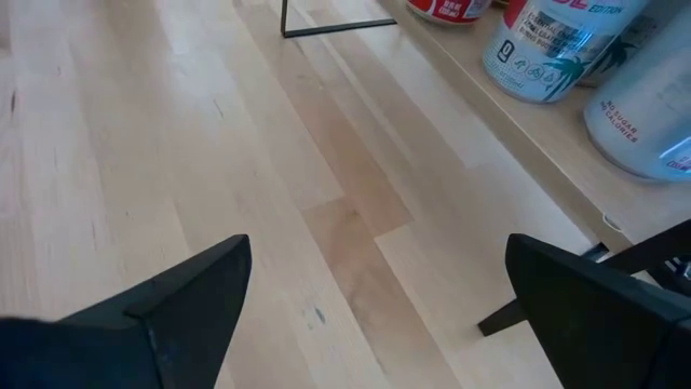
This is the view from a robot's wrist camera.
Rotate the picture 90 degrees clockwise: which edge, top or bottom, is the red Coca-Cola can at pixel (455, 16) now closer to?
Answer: bottom
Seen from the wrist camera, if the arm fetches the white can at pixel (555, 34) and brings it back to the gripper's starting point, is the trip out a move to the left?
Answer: no
